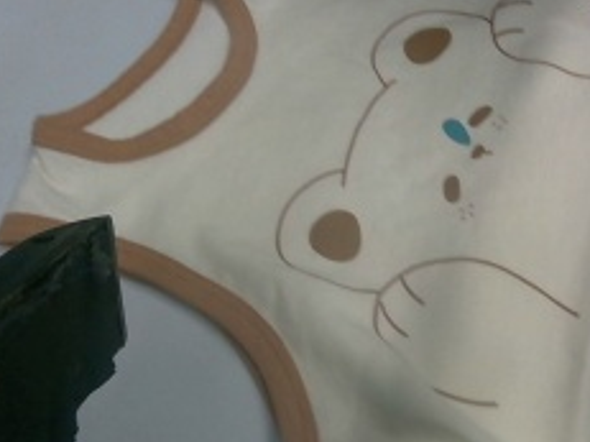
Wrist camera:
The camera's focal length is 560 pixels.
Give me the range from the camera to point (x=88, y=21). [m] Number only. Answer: 0.285
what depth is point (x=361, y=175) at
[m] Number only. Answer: 0.232
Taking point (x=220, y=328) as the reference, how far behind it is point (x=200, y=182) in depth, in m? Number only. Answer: 0.031
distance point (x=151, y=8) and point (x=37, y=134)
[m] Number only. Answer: 0.089
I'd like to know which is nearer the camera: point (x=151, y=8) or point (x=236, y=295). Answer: point (x=236, y=295)
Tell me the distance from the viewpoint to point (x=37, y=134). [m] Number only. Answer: 0.250
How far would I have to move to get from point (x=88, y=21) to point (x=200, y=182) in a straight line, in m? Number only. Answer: 0.117
